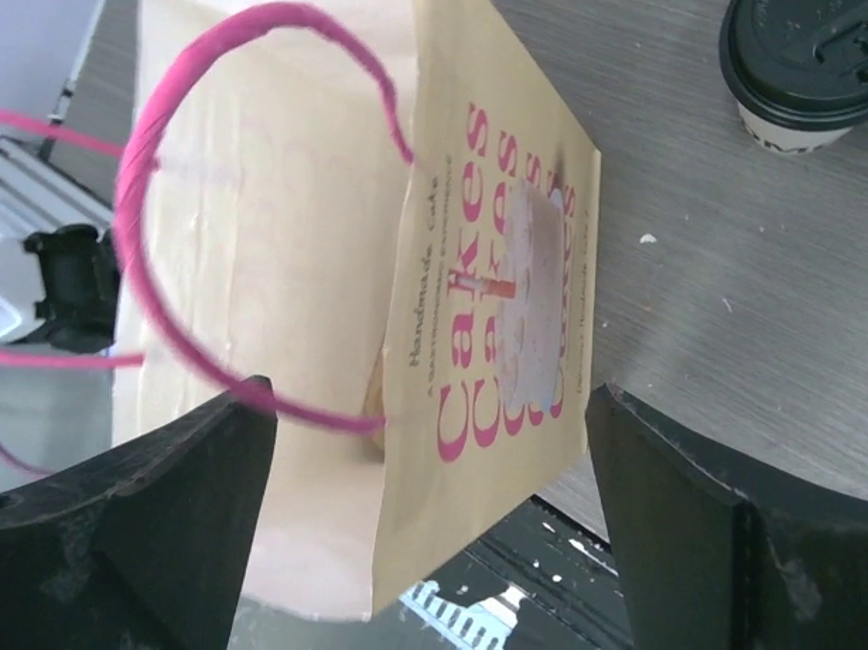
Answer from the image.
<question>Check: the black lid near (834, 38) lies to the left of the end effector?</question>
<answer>No.</answer>
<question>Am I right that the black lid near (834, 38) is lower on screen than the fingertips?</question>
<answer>No.</answer>
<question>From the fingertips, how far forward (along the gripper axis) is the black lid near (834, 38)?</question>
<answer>Approximately 0.182 metres.</answer>
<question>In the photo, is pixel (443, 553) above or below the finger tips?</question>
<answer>Below.</answer>
